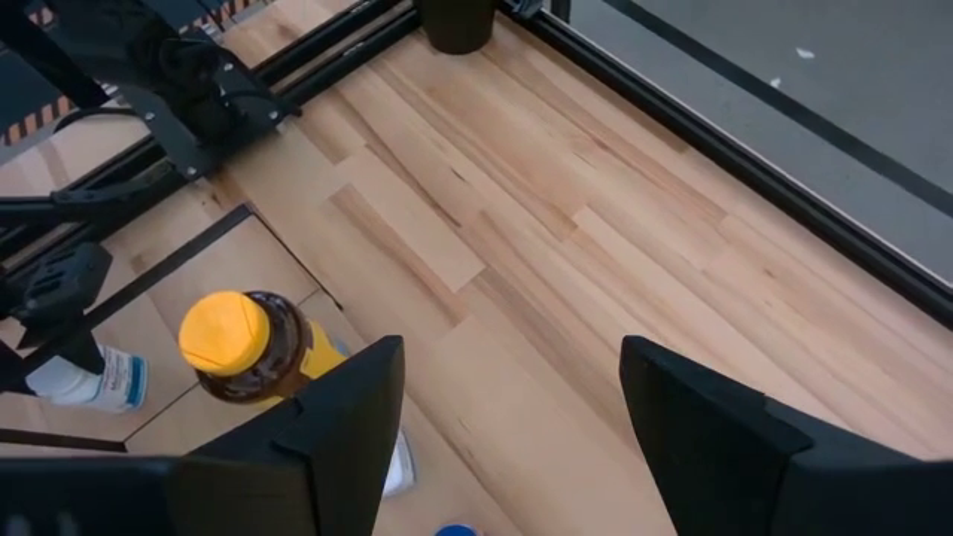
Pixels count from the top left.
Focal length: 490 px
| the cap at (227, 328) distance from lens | 27.5 centimetres |
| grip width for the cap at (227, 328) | 4.9 centimetres |
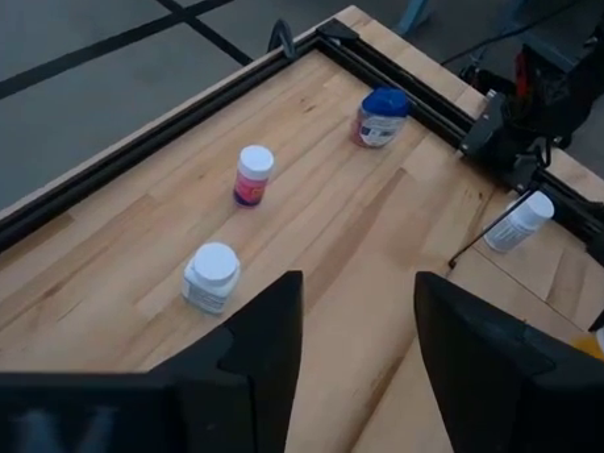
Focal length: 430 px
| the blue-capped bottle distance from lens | 59.9 centimetres |
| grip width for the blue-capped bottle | 6.5 centimetres |
